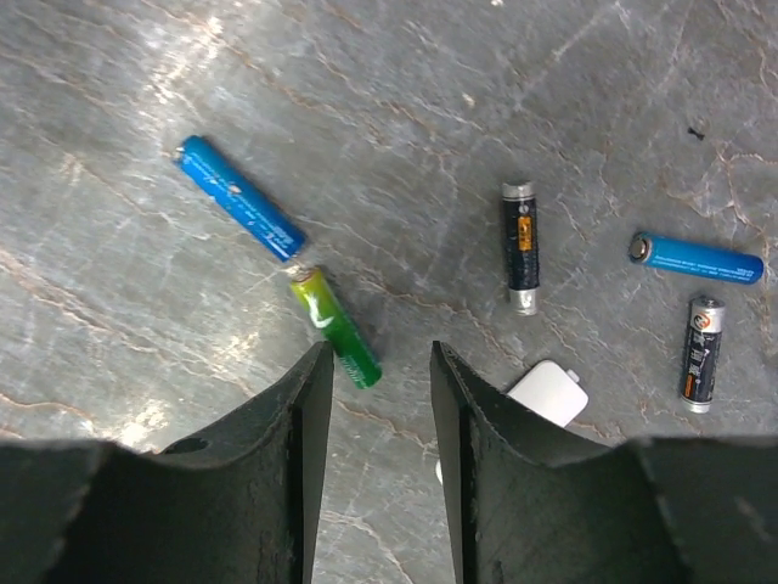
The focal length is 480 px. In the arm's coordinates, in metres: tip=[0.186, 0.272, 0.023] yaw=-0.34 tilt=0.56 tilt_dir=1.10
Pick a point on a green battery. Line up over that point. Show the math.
Green battery: pixel (311, 291)
Going straight down, the gripper lands at: (376, 334)
Offset right in the image ≈ -0.021 m
Offset up in the image ≈ 0.019 m
Image right, in the arm's axes = (cos(yaw), sin(yaw)) = (cos(-0.34), sin(-0.34)) = (0.943, -0.333)
Image up, in the arm's axes = (-sin(yaw), cos(yaw)) = (0.333, 0.943)
Move = offset right × image right + offset up × image up = -0.021 × (0.943, -0.333) + 0.019 × (0.333, 0.943) = (-0.013, 0.025) m
Target = tip + move = (0.186, 0.272) + (-0.013, 0.025) = (0.173, 0.297) m
Length of the move = √((-0.013)² + 0.025²) = 0.028 m
Lined up before moving (within 0.02 m)? 0.028 ≥ 0.02, so no
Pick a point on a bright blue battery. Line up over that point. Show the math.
Bright blue battery: pixel (198, 158)
Going straight down, the gripper lands at: (376, 334)
Offset right in the image ≈ -0.049 m
Offset up in the image ≈ 0.059 m
Image right, in the arm's axes = (cos(yaw), sin(yaw)) = (cos(-0.34), sin(-0.34)) = (0.943, -0.333)
Image up, in the arm's axes = (-sin(yaw), cos(yaw)) = (0.333, 0.943)
Move = offset right × image right + offset up × image up = -0.049 × (0.943, -0.333) + 0.059 × (0.333, 0.943) = (-0.027, 0.072) m
Target = tip + move = (0.186, 0.272) + (-0.027, 0.072) = (0.159, 0.344) m
Length of the move = √((-0.027)² + 0.072²) = 0.077 m
Lined up before moving (within 0.02 m)? 0.077 ≥ 0.02, so no
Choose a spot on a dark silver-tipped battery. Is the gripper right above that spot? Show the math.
Dark silver-tipped battery: pixel (706, 315)
Going straight down, the gripper lands at: (376, 334)
Offset right in the image ≈ 0.111 m
Offset up in the image ≈ 0.005 m
Image right, in the arm's axes = (cos(yaw), sin(yaw)) = (cos(-0.34), sin(-0.34)) = (0.943, -0.333)
Image up, in the arm's axes = (-sin(yaw), cos(yaw)) = (0.333, 0.943)
Move = offset right × image right + offset up × image up = 0.111 × (0.943, -0.333) + 0.005 × (0.333, 0.943) = (0.106, -0.032) m
Target = tip + move = (0.186, 0.272) + (0.106, -0.032) = (0.292, 0.240) m
Length of the move = √(0.106² + (-0.032)²) = 0.111 m
Lined up (within 0.02 m)? 0.111 ≥ 0.02, so no
